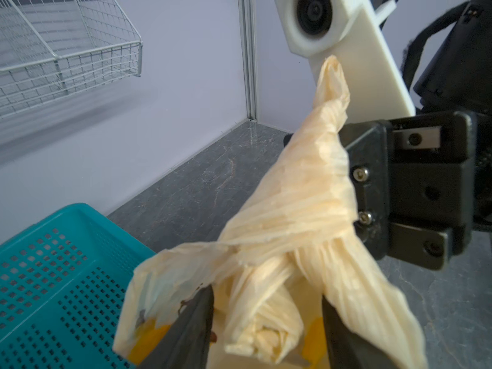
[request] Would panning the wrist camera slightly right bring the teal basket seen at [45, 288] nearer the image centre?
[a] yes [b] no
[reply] [b]
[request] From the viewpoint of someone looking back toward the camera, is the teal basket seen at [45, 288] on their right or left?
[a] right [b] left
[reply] [a]
